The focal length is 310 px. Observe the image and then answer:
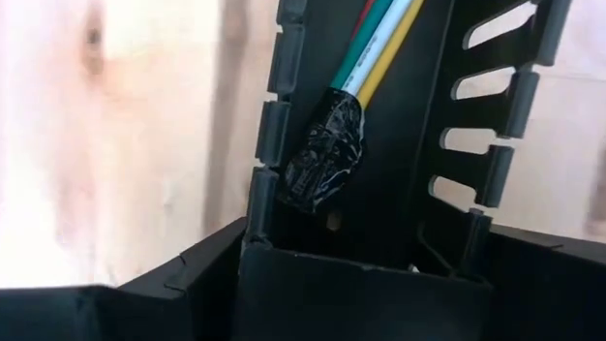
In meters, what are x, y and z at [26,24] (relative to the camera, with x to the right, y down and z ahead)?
(-0.107, -0.056, 0.123)

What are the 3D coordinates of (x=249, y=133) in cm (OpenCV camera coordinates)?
(-1.9, -1.3, 11.3)

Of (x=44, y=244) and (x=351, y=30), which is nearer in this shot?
(x=351, y=30)

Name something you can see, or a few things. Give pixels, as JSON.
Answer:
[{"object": "cables", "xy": [380, 34]}]

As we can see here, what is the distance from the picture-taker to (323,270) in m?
0.066

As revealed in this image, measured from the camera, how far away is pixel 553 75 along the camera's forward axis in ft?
0.315

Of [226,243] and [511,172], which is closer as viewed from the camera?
[226,243]

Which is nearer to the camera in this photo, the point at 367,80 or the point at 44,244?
the point at 367,80

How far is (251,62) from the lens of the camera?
4.35 inches

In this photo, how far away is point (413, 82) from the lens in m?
0.100

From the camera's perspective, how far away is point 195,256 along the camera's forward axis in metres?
0.071

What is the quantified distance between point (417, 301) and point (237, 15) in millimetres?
104

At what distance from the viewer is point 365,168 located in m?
0.103

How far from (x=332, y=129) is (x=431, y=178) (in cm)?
3.3

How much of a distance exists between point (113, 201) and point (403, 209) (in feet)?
0.361

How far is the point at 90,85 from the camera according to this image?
0.398 ft

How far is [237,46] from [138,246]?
0.086 meters

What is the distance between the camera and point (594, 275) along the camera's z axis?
0.051m
